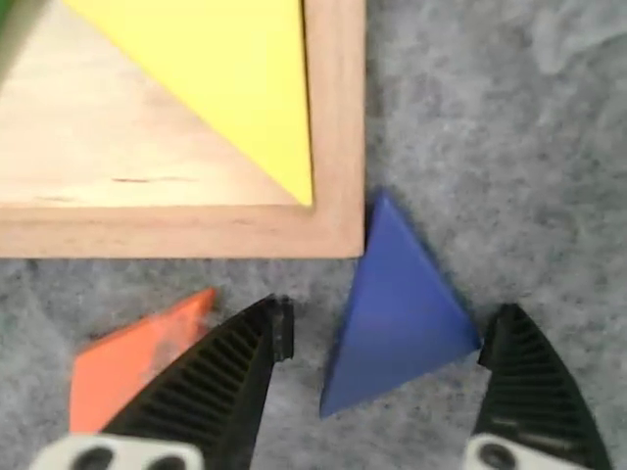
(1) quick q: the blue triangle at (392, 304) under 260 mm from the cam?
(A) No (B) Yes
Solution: B
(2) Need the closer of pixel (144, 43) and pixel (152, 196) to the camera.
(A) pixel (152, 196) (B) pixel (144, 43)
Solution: B
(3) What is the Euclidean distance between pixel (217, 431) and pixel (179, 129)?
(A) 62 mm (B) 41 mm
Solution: A
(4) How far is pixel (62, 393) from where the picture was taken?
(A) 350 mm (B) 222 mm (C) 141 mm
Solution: C
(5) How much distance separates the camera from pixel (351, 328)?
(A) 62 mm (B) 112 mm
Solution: B
